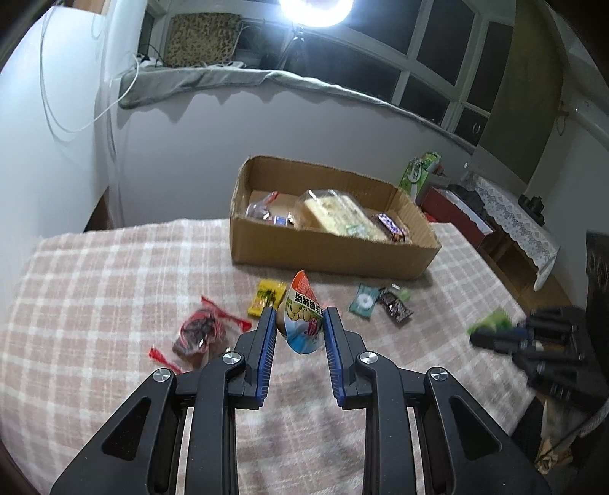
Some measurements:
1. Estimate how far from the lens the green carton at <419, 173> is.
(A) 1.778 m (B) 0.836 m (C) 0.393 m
(B) 0.836 m
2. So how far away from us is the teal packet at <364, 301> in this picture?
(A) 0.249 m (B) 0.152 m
(A) 0.249 m
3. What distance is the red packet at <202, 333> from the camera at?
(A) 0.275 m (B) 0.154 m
(B) 0.154 m
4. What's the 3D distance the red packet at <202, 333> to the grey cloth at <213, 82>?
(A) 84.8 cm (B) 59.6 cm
(B) 59.6 cm
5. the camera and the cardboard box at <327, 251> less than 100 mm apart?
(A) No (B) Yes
(A) No
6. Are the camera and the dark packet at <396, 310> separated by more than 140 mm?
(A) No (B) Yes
(B) Yes
